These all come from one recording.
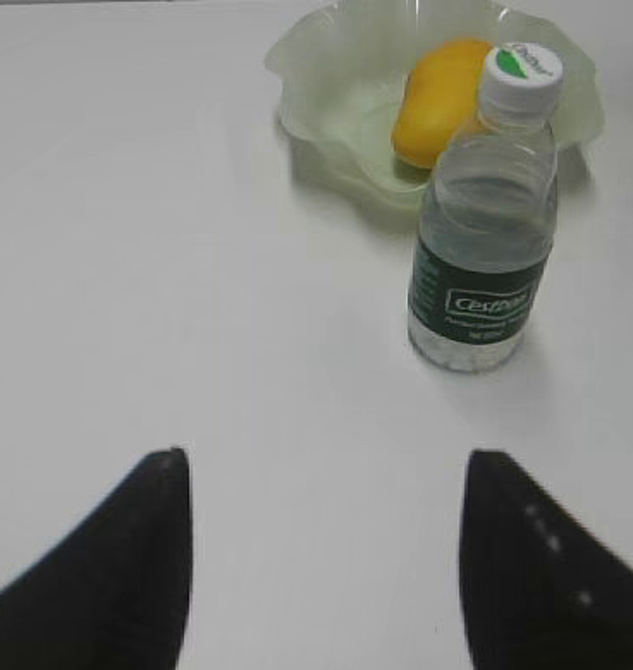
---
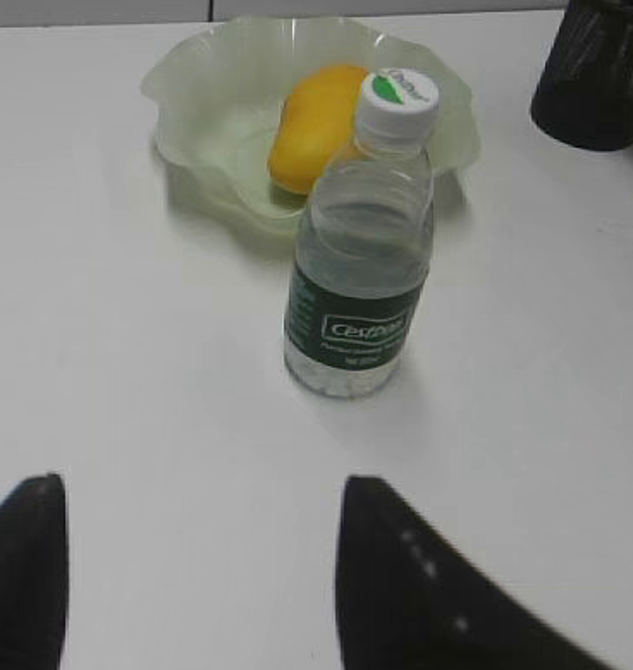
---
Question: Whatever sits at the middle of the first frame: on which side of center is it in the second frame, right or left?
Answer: left

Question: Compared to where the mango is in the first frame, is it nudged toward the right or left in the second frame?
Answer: left

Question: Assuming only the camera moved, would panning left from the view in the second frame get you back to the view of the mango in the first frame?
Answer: yes

